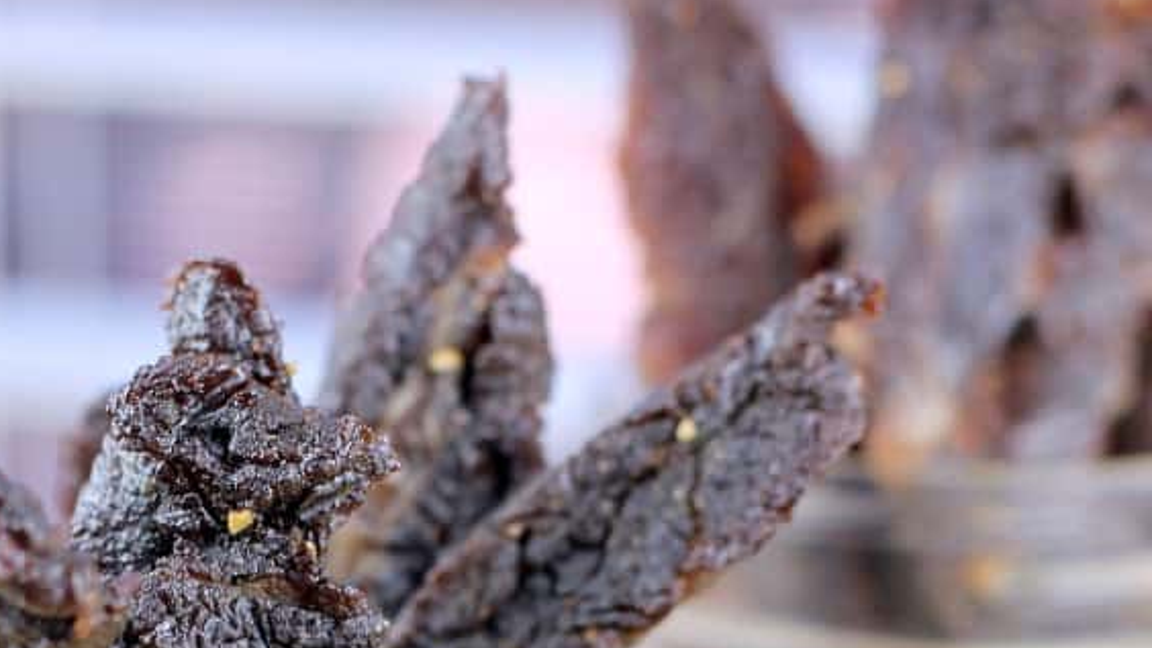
Give me the width of the teriyaki jerky seen at (442, 354), please.
=> 1.9 cm
